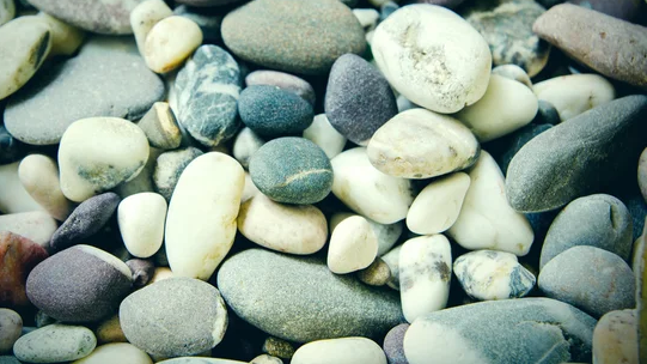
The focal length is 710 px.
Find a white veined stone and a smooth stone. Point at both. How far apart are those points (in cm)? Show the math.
White veined stone: at (203, 214), depth ≈ 24.0 cm
Smooth stone: at (304, 297), depth ≈ 23.1 cm
Gap in the image plane ≈ 4.3 cm
Depth gap = 24.0 - 23.1 = 0.9 cm
Distance = √(gap in the image plane² + depth gap²) = √(4.3² + 0.9²) = 4.4 cm
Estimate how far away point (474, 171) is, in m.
0.251
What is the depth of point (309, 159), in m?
0.239
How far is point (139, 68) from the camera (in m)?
0.284
